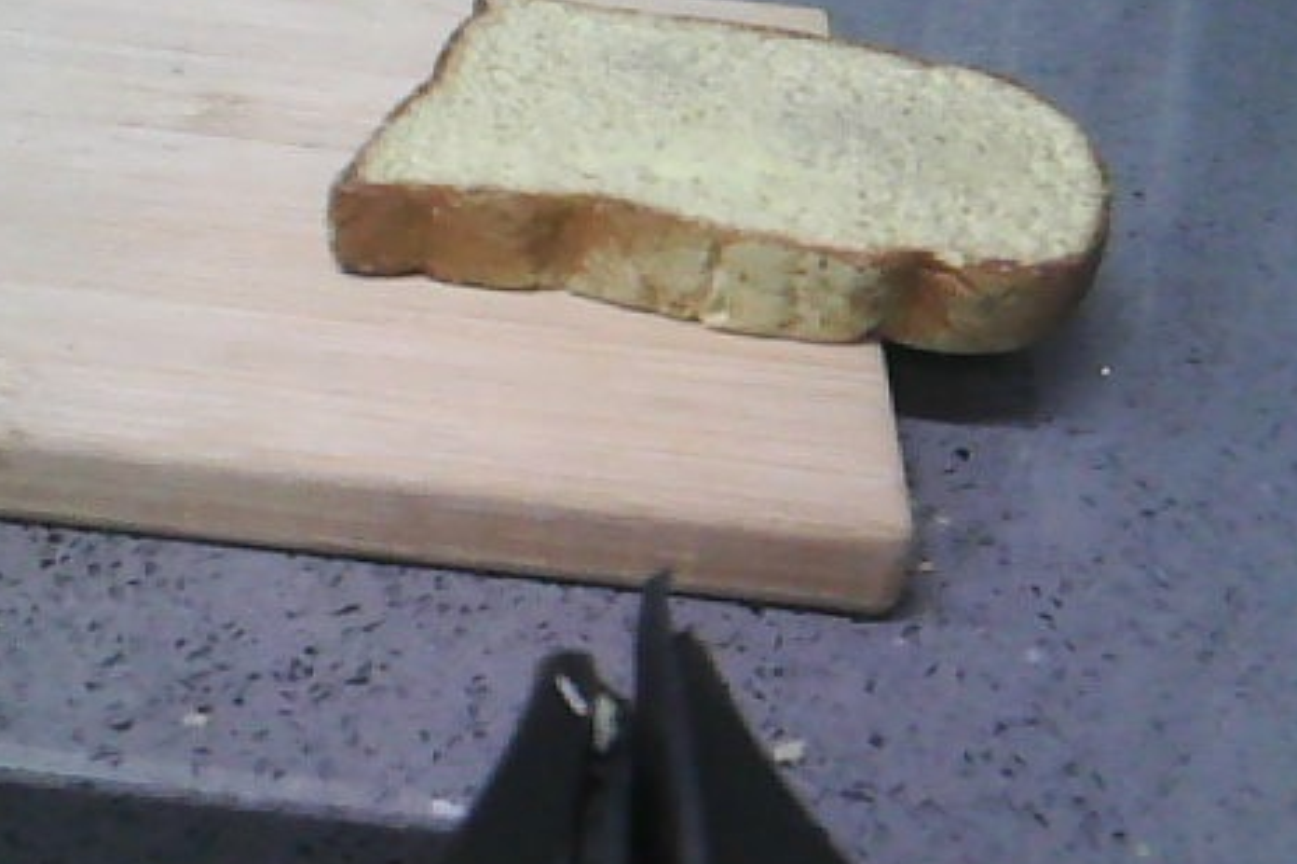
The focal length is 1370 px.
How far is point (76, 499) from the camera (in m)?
0.208
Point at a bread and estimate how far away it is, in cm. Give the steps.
Pixel: (716, 171)
Endpoints: (384, 124), (1105, 234)
Apparent size = √((1105 - 384)² + (234 - 124)²) = 729 px
Physical size ≈ 13.7 cm
Distance = focal length × physical size / apparent size = 1370 × 13.7 / 729 = 25.7 cm
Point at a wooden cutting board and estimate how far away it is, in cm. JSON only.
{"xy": [29, 281], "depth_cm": 24.0}
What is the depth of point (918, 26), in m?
0.457
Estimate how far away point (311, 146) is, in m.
0.295
